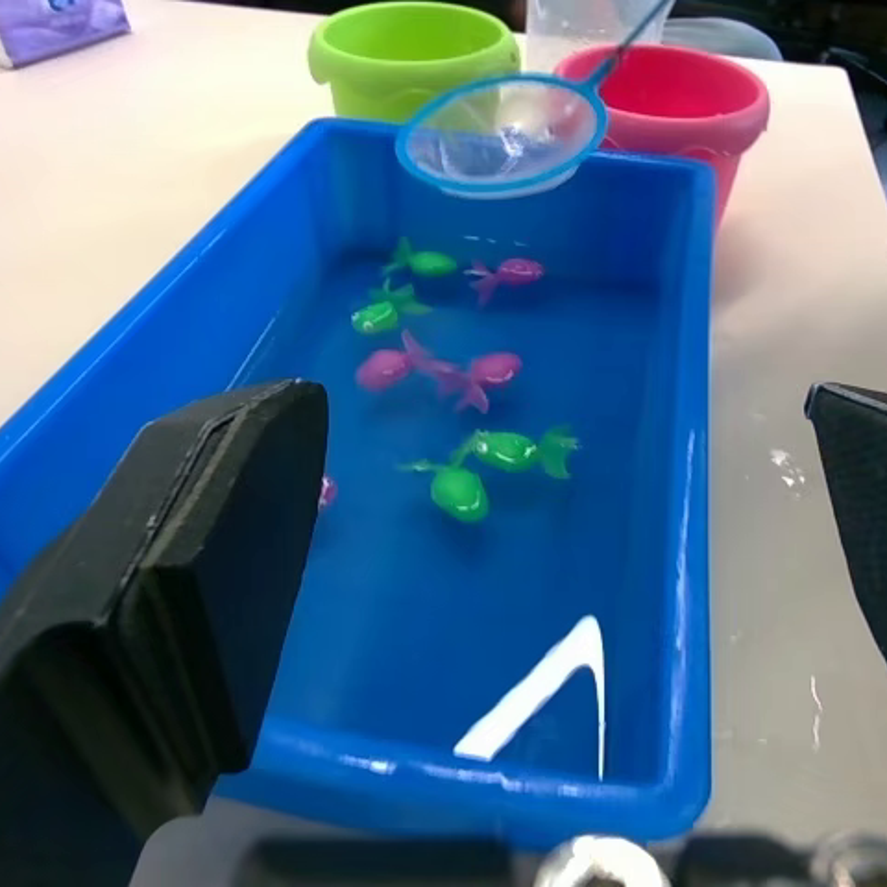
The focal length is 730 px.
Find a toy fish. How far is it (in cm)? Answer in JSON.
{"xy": [425, 263], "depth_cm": 35.9}
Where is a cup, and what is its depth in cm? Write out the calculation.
Pixel: (379, 74)
Edge pixels: (309, 61), (520, 61)
Size in the image = 520 − 309 = 211 px
Actual size ≈ 11.1 cm
Distance from the camera = focal length × actual size ÷ size in the image = 730 × 11.1 ÷ 211 = 38.4 cm
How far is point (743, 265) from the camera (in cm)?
41.1
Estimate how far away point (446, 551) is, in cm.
25.2
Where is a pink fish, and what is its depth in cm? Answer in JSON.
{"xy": [516, 272], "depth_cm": 35.0}
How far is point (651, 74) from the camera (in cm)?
40.9
